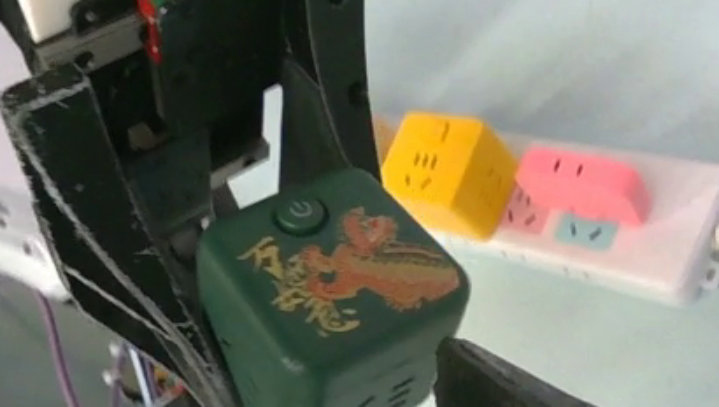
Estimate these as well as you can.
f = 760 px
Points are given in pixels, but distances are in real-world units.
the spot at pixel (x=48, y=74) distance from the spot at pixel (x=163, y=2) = 4 cm
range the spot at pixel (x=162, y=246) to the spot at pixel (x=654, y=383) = 34 cm
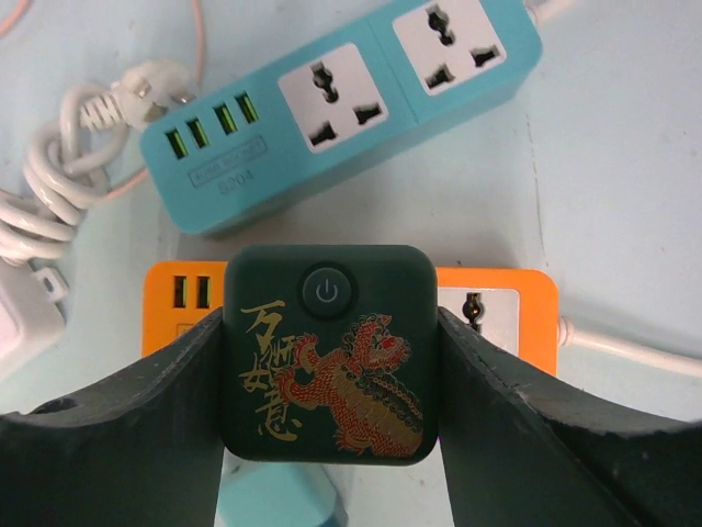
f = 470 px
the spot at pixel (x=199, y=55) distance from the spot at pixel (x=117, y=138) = 5 cm
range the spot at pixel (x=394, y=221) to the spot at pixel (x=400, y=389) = 10 cm
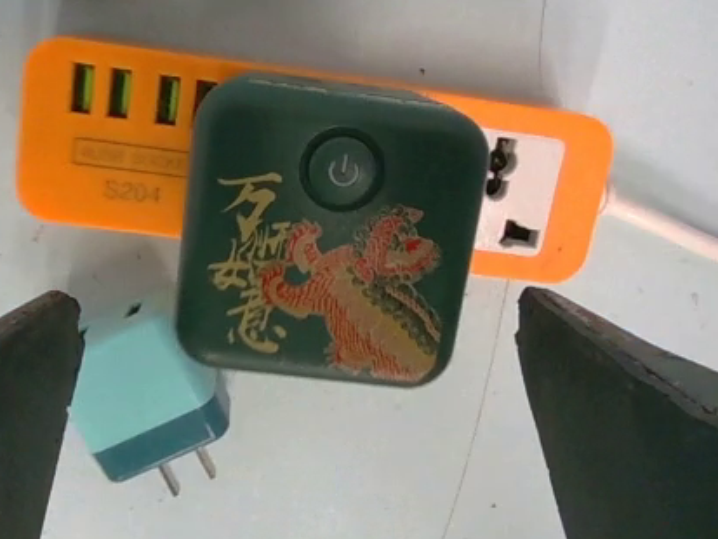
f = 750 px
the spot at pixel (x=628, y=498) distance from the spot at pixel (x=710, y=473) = 2 cm
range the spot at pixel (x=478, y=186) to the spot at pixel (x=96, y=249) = 13 cm
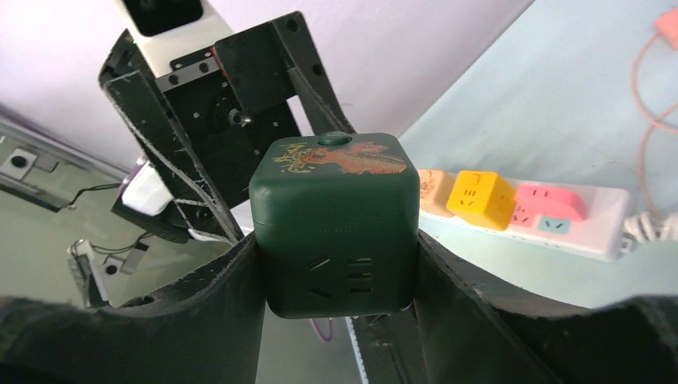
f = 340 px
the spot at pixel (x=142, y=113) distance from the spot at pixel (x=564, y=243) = 43 cm
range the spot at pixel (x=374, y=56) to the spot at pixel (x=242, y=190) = 59 cm
